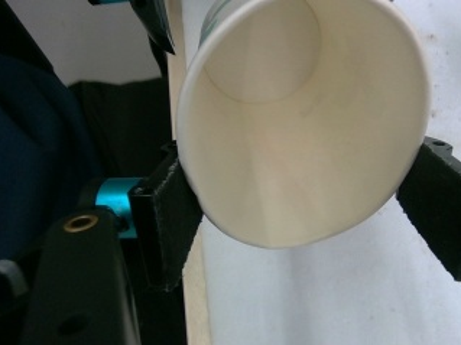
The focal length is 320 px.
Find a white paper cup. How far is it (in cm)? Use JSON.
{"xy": [304, 104], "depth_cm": 13.5}
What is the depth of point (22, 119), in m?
0.267
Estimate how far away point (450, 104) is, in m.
0.244
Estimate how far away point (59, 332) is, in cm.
4.6
